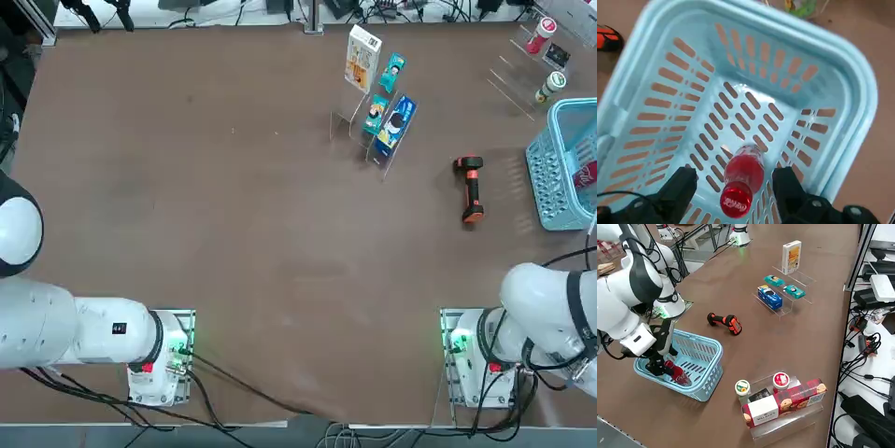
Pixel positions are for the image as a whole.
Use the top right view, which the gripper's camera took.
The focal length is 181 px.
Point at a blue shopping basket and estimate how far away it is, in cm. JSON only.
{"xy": [829, 79], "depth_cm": 18.2}
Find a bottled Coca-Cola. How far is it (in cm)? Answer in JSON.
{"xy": [742, 173], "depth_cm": 19.3}
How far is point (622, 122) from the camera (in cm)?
18.7
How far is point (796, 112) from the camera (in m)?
0.324
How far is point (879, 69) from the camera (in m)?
0.317
